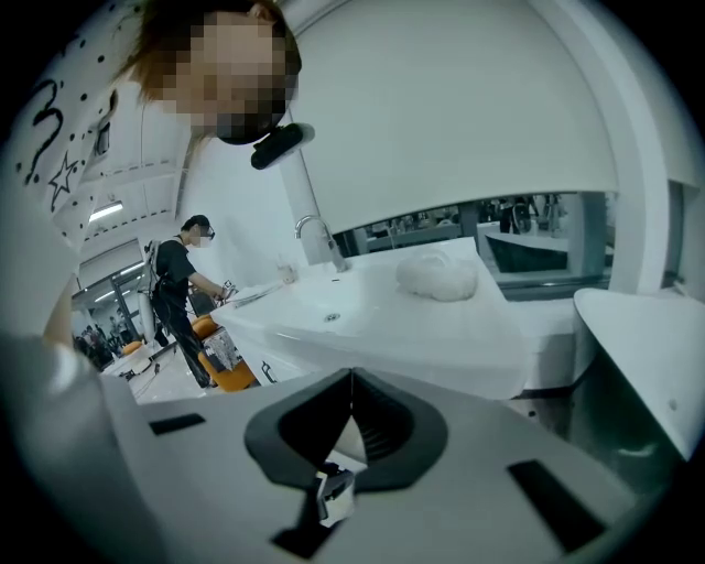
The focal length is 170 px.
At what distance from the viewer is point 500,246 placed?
2.828 ft

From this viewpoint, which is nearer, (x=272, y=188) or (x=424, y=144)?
(x=424, y=144)

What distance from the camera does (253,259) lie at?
1009 millimetres

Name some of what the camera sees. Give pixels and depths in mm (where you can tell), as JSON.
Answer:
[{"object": "tap", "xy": [335, 256], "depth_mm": 581}, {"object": "sink", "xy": [364, 302]}]

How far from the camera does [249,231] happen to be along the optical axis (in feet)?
3.04

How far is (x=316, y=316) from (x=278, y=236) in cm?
51.9

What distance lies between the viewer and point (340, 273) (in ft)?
2.02

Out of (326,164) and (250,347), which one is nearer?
(250,347)

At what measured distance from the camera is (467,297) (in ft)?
0.74

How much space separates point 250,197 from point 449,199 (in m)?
1.01

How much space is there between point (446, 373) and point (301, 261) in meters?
0.78

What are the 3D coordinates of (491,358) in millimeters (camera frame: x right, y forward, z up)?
(115, 108, -63)

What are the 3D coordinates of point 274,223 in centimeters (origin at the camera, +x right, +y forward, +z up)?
(-41.3, 78.4, 31.1)

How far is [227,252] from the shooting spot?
1.21 metres

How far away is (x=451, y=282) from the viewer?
236mm

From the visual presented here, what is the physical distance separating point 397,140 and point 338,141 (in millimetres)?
271

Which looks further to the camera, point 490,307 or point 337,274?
point 337,274

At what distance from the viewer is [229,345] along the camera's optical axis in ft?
2.56
